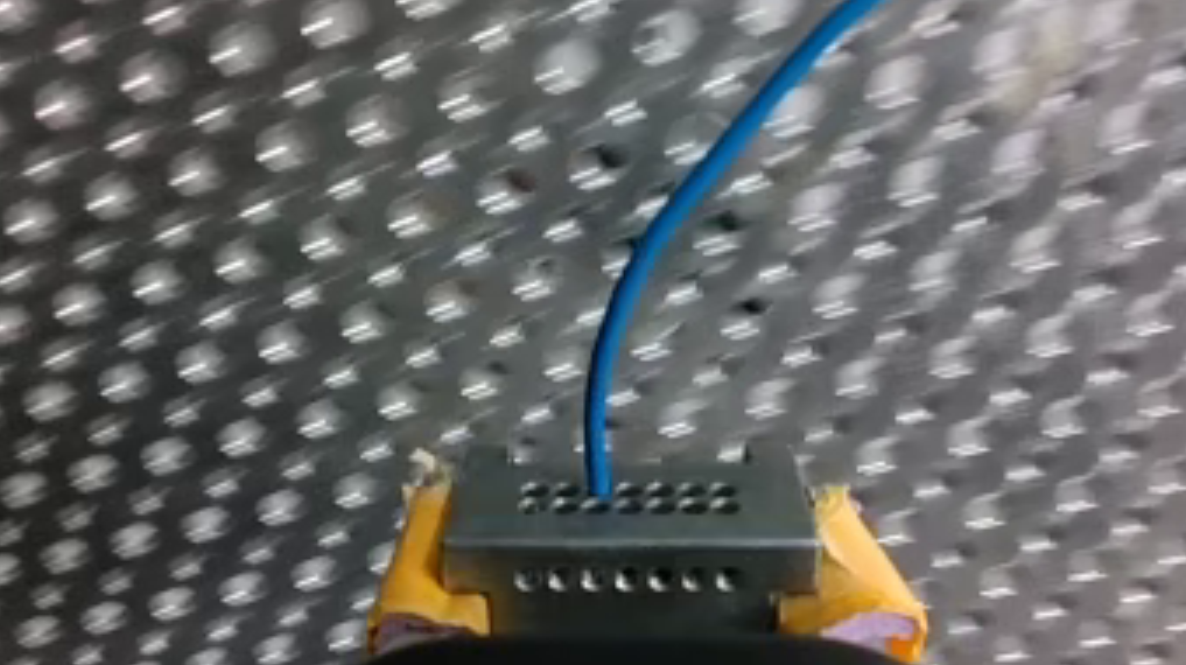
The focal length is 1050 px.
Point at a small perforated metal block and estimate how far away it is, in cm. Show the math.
Position in the image: (669, 558)
Edges: (446, 540), (813, 540)
Size in pixels = 813 - 446 = 367 px
Actual size ≈ 4.0 cm
Distance from the camera = focal length × actual size / size in pixels = 1050 × 4.0 / 367 = 11.4 cm
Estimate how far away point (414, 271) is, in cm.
22.3
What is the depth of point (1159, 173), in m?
0.204
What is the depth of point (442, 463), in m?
0.241
